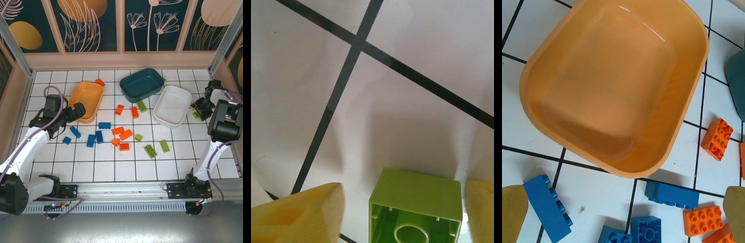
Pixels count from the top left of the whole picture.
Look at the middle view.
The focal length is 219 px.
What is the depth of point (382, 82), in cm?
8.2
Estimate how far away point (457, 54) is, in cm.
7.2
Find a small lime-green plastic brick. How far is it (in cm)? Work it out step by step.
Position in the image: (415, 196)
Edges: (369, 205), (462, 205)
Apparent size = 462 - 369 = 93 px
Physical size ~ 3.2 cm
Depth = focal length * physical size / apparent size = 219 * 3.2 / 93 = 7.5 cm
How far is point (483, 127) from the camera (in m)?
0.08
